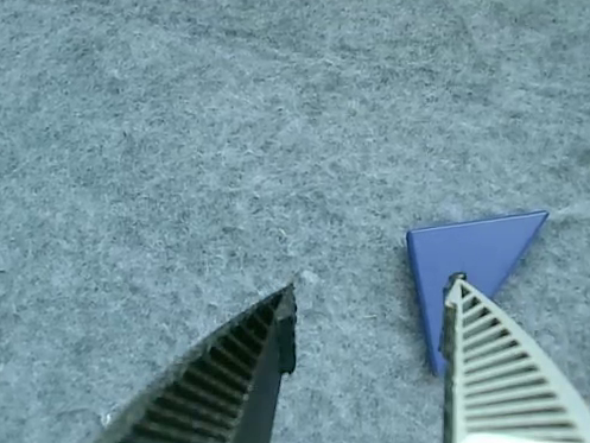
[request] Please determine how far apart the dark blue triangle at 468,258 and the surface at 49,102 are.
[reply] 174 millimetres
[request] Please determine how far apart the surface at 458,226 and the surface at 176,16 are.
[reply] 147 millimetres
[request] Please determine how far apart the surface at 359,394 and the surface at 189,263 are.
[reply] 74 millimetres
